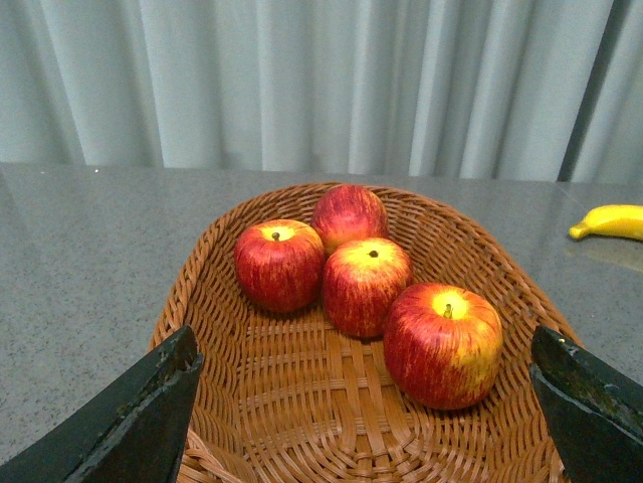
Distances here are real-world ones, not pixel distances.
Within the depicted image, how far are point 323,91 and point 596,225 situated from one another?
1.369 ft

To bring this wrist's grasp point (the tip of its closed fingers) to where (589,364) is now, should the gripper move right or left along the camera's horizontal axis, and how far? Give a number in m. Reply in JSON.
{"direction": "right", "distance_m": 0.047}

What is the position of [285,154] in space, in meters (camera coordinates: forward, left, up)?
(0.644, 0.057, 0.149)

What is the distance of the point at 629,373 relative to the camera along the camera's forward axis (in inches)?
11.51

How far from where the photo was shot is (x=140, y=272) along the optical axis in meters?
0.391

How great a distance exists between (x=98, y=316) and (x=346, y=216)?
223 millimetres

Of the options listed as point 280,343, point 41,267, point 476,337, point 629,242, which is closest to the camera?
point 476,337

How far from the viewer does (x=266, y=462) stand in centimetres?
21.5

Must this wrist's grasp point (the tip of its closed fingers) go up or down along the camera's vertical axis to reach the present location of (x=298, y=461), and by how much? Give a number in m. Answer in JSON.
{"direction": "down", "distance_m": 0.094}

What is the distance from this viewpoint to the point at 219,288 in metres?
0.301

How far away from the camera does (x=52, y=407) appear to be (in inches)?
10.10

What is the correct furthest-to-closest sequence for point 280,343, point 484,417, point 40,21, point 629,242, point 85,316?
point 40,21, point 629,242, point 85,316, point 280,343, point 484,417

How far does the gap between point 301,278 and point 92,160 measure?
54.2cm

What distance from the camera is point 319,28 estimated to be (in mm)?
579

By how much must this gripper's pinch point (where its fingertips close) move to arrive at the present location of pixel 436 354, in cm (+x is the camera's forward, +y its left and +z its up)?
(11.2, -5.3, -3.6)

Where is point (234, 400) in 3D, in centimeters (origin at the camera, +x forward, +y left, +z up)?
(24.7, 5.4, -9.5)

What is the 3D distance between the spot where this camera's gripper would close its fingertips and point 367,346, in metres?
0.196

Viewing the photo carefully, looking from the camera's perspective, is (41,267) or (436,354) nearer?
(436,354)

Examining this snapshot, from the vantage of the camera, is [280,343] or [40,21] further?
[40,21]

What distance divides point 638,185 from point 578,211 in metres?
0.187

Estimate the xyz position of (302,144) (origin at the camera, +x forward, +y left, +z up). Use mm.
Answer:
(647, 30, 166)

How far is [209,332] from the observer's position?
264 millimetres

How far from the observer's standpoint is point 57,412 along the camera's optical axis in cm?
25.3

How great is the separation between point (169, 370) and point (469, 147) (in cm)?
64.2

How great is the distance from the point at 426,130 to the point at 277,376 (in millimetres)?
478

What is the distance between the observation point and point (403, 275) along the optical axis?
27.7 cm

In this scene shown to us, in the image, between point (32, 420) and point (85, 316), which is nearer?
point (32, 420)
